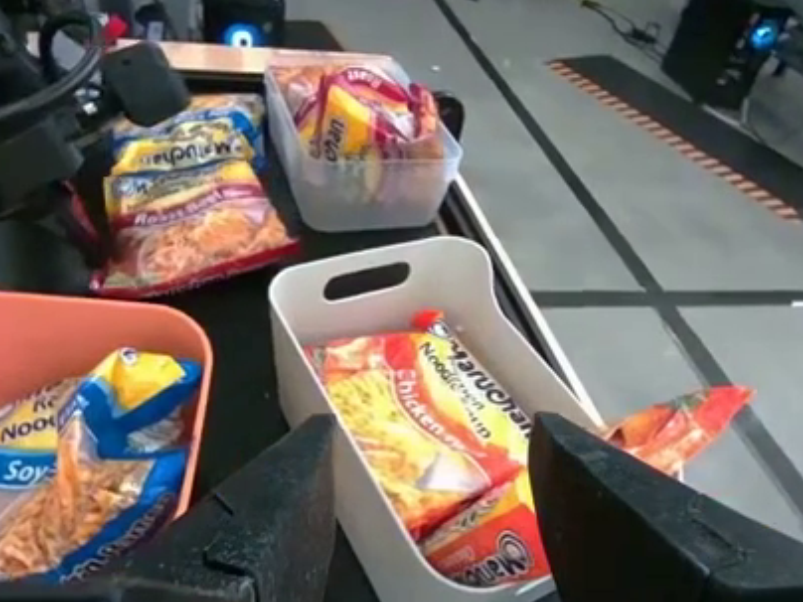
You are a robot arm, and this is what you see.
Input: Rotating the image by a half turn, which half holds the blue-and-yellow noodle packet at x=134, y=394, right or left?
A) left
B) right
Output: B
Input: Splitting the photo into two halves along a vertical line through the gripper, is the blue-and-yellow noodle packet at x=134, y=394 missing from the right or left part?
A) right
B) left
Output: A
